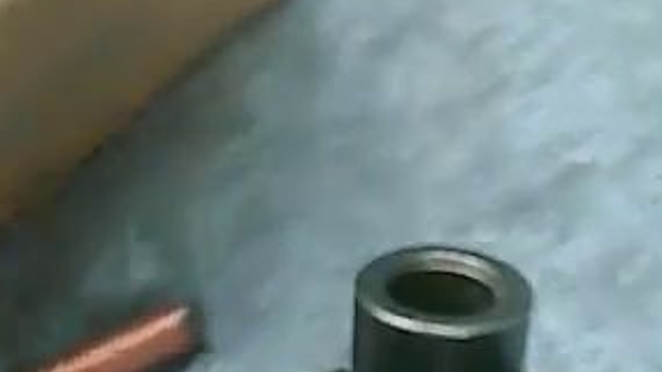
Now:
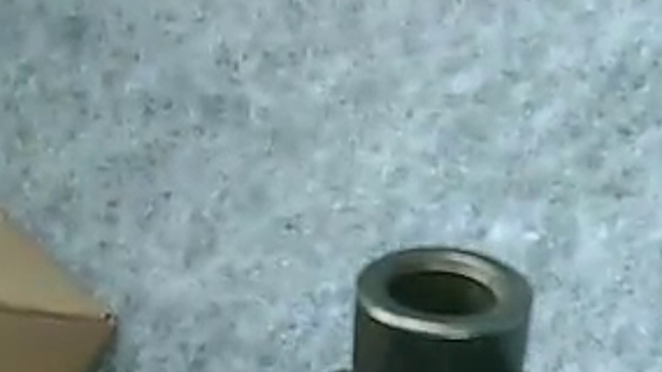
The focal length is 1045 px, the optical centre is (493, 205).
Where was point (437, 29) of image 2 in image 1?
out of view
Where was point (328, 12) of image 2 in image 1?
out of view
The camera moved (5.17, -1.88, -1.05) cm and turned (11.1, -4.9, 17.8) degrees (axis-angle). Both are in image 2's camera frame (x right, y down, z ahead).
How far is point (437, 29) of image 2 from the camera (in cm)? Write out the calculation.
Match in image 1: out of view, so can't triangulate
Depth ≈ 18.9 cm
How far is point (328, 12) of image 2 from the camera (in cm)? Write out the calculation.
Match in image 1: out of view, so can't triangulate
Depth ≈ 19.8 cm
